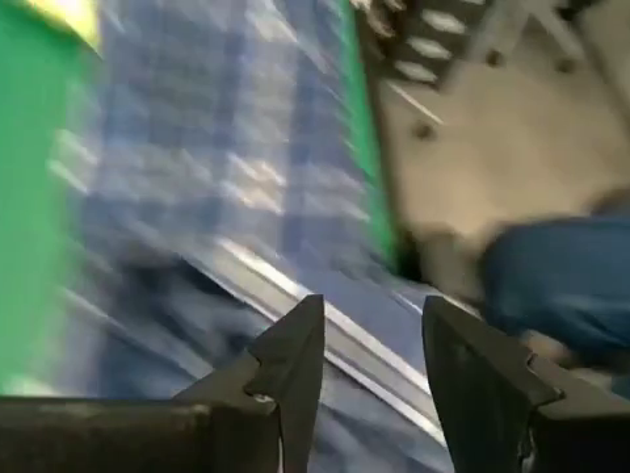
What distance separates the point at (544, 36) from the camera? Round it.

208 centimeters.

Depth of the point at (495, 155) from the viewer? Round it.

162 centimeters.

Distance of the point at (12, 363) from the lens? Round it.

22 centimeters.

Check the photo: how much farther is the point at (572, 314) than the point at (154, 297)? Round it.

30 centimeters.

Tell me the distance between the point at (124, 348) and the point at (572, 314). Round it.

54 centimeters.

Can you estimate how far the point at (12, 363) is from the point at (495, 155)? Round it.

168 centimeters.

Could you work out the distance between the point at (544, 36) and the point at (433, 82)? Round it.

186 centimeters.

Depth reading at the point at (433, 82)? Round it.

66 centimeters.

